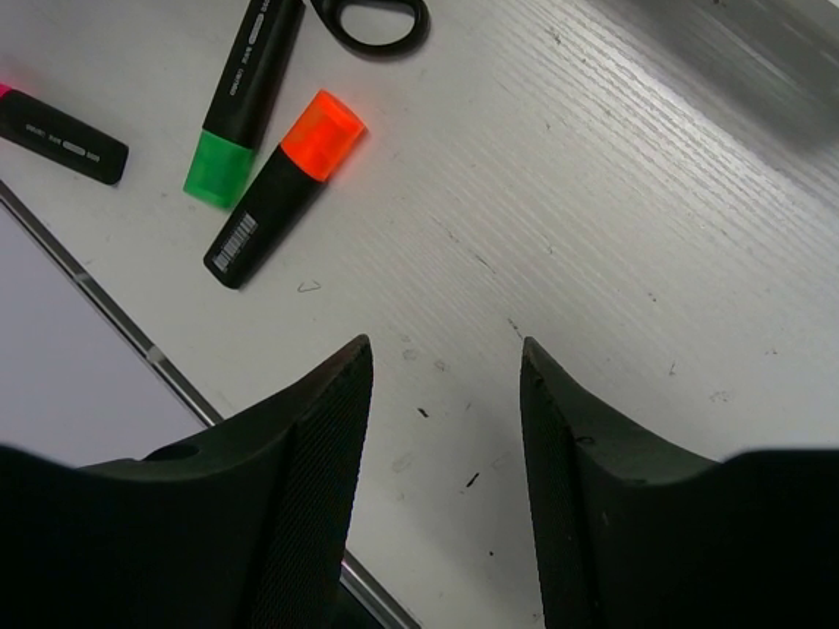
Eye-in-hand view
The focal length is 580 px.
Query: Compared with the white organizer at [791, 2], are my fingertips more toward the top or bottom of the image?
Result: bottom
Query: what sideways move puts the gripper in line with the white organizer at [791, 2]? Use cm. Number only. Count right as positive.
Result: +11.4
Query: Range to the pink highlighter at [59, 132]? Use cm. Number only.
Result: 29.7
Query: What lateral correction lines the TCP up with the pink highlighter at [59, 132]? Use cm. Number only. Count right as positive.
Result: -20.9
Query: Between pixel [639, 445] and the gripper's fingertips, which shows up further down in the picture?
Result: pixel [639, 445]
